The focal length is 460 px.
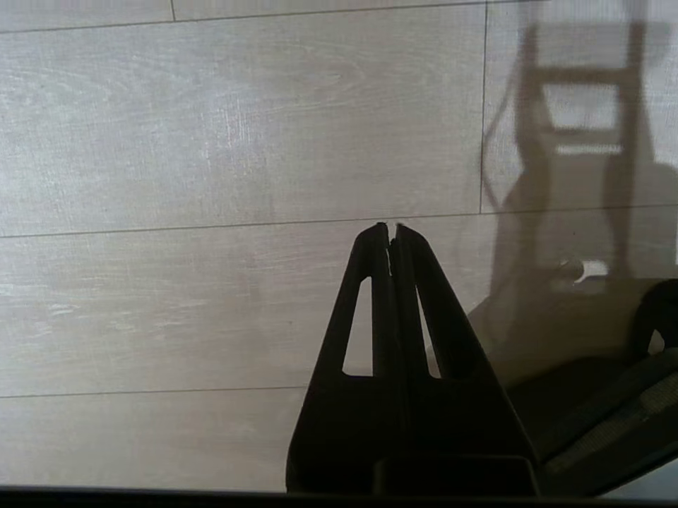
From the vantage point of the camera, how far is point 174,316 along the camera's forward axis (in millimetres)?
517

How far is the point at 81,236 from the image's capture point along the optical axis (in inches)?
19.43

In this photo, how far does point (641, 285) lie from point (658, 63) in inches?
8.77

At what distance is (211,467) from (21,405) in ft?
0.791

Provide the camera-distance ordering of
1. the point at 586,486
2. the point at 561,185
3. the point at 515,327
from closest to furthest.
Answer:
the point at 586,486 → the point at 561,185 → the point at 515,327

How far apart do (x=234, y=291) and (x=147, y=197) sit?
0.132 m

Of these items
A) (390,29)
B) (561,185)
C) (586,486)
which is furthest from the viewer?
(561,185)

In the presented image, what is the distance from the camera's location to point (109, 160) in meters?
0.469

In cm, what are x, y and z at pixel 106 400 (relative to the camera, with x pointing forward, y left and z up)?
(55.3, 27.8, -17.6)

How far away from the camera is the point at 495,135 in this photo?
446 millimetres

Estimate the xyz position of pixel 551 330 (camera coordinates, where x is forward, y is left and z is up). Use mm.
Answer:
(504, -236, -85)

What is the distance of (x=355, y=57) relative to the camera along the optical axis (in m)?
0.430

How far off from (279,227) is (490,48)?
266 mm

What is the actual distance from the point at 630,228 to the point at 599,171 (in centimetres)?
7.1

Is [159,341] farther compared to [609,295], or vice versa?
[159,341]

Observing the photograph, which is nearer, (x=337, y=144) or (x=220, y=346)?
(x=337, y=144)

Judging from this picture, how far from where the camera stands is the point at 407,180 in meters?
0.462

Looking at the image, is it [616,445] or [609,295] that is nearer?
[616,445]

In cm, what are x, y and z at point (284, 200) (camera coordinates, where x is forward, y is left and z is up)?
(47.3, 5.6, 5.5)

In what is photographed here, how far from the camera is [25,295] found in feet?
1.699

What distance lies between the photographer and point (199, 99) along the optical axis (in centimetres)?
44.7

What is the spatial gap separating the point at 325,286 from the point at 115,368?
10.59 inches

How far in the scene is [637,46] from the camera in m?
0.416
